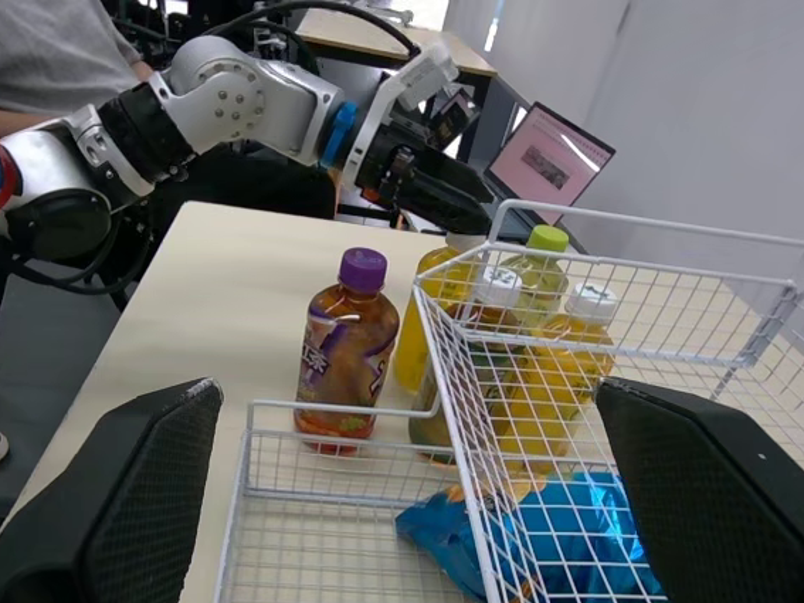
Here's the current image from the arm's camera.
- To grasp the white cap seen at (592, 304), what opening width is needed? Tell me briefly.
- Just about 3.2 centimetres.
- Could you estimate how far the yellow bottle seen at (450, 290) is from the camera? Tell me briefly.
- Around 35.5 centimetres.
